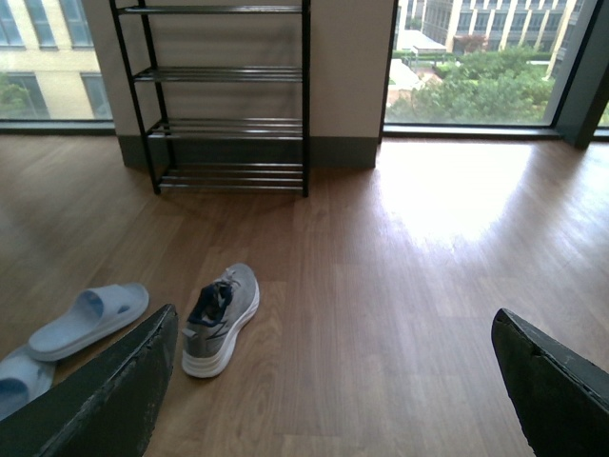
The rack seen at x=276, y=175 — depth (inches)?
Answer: 51.1
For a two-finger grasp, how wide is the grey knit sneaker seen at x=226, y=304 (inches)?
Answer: 3.3
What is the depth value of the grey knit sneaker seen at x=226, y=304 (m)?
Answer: 0.631
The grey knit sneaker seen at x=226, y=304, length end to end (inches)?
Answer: 8.7
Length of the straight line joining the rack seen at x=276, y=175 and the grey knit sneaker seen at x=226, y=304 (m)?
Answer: 0.739
